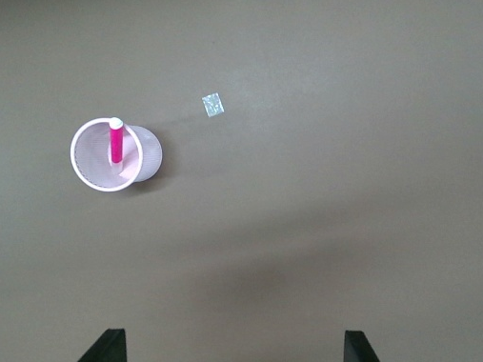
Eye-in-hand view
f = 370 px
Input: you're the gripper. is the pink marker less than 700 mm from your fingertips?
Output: yes
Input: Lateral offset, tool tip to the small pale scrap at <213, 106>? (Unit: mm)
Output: left 58
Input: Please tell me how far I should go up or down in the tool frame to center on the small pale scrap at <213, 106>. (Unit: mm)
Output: up 163
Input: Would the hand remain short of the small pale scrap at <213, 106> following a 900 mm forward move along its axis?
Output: no
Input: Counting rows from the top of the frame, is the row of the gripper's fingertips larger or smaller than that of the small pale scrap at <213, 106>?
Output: larger
